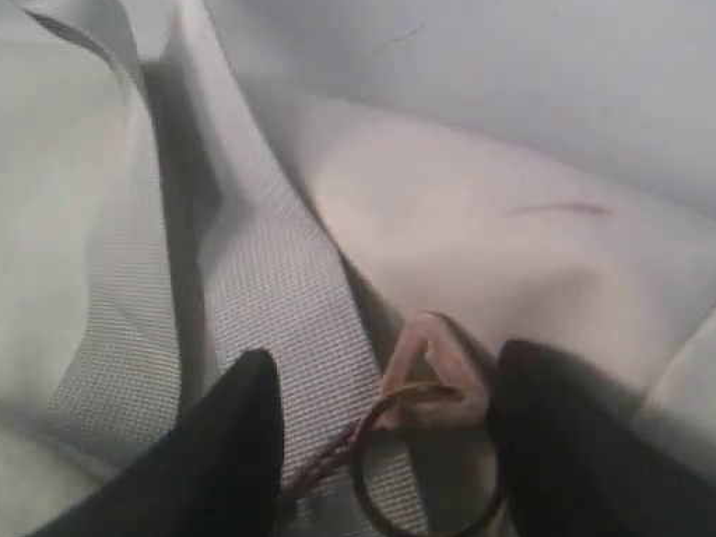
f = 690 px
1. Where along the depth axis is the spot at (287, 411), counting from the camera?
About 128 millimeters
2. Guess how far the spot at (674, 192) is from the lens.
About 145 millimeters
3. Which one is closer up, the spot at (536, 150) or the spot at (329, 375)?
The spot at (329, 375)
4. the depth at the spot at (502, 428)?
About 113 millimeters
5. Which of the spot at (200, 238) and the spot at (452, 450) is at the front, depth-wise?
The spot at (452, 450)
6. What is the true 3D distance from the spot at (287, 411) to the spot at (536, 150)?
About 82 millimeters
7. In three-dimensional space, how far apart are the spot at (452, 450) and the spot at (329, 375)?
About 25 millimeters
